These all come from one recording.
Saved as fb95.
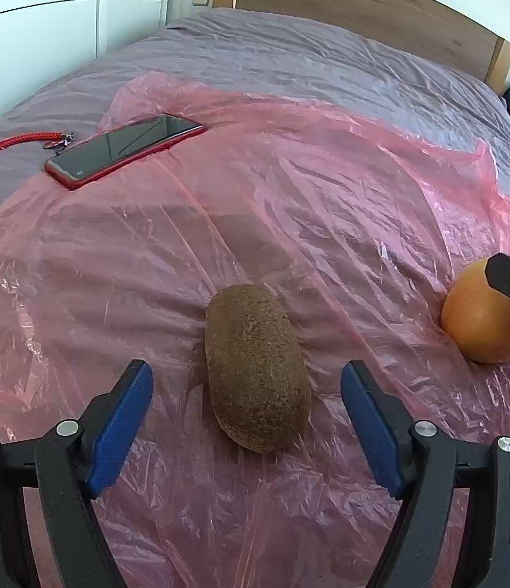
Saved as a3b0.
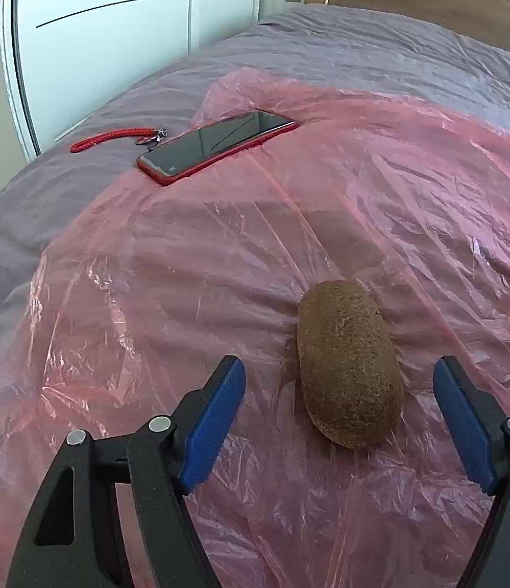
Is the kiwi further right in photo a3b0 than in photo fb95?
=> yes
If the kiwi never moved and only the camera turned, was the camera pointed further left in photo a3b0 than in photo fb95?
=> yes
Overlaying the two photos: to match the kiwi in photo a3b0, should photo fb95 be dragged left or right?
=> right
